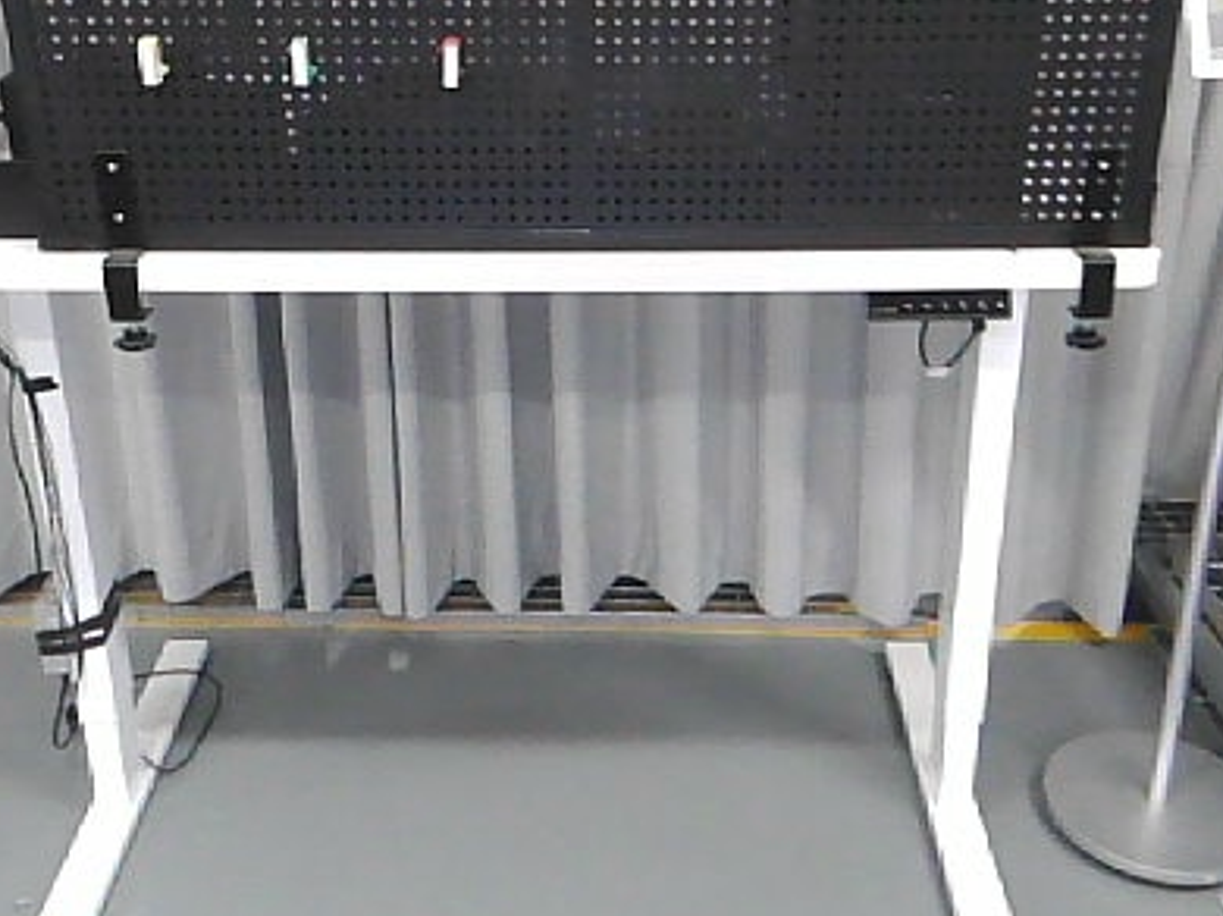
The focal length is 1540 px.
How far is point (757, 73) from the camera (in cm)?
133.7
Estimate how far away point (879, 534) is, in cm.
226.3
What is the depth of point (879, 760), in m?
2.079
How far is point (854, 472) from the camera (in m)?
2.278
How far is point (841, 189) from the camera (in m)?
1.358
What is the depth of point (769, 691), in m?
2.212
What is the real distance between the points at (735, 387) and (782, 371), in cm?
10.9
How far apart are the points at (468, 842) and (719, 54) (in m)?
1.076
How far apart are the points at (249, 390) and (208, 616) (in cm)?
39.9
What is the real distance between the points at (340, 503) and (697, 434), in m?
0.550
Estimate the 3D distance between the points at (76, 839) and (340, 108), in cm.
109.2
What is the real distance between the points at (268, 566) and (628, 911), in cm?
79.2
